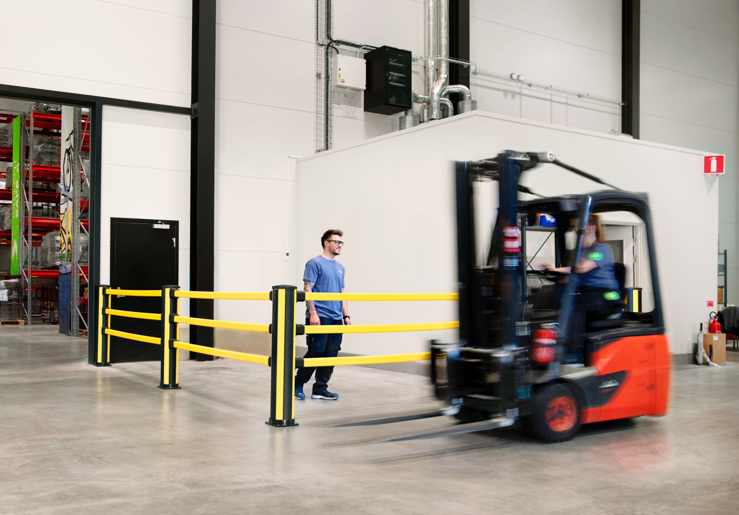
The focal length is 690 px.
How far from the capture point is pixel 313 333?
568 centimetres

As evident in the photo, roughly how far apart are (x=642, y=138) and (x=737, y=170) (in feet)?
13.0

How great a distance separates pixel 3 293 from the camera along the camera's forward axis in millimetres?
19203

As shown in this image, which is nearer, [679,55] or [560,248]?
[560,248]

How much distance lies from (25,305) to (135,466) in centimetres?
1806

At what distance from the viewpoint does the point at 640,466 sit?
468 cm

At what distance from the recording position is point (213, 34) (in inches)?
435

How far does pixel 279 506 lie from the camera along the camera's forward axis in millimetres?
3768

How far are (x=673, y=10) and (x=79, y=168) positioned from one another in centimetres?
1438

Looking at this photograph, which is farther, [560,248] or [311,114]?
[311,114]

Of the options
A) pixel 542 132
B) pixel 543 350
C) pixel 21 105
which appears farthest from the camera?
pixel 21 105

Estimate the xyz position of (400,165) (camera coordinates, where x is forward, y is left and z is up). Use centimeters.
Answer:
(1005, -44, 133)

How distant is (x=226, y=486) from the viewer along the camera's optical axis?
4129mm

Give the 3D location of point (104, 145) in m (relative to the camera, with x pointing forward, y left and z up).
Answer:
(10.40, 3.96, 1.67)

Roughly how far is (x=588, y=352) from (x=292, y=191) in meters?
7.52

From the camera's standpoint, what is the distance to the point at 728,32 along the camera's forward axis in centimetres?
1816

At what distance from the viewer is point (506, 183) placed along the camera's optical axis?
520cm

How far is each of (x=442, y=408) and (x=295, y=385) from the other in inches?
64.3

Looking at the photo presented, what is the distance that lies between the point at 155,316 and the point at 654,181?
7.84 meters

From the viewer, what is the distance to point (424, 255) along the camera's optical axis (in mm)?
9594

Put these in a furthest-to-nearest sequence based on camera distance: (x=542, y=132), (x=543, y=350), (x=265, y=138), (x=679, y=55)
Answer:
(x=679, y=55) → (x=265, y=138) → (x=542, y=132) → (x=543, y=350)

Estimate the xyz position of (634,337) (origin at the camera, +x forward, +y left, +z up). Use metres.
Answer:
(5.67, -2.16, -0.65)

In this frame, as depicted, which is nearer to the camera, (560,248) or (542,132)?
(560,248)
